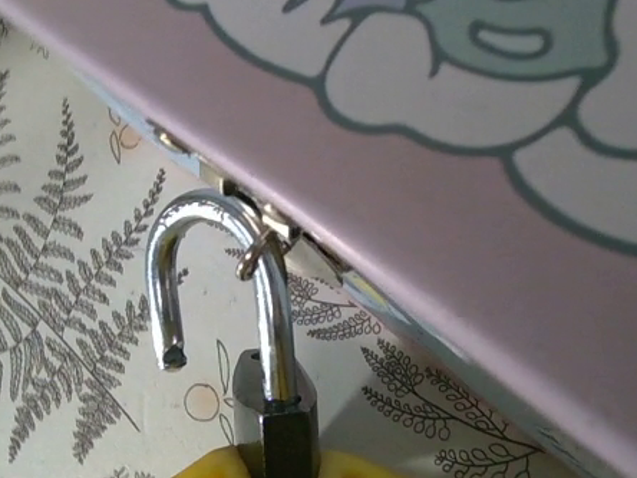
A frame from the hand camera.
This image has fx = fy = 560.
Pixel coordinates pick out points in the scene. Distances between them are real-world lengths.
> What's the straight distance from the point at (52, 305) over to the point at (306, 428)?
Approx. 8.7 cm.
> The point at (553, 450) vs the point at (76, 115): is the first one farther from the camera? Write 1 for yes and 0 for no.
0
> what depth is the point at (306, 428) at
Approx. 7.9 cm.
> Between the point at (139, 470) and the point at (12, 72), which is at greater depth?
The point at (12, 72).
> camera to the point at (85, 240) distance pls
Approx. 14.0 cm.
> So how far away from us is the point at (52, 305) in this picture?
Approx. 13.6 cm.
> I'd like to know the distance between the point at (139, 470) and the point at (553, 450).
Approx. 8.3 cm.
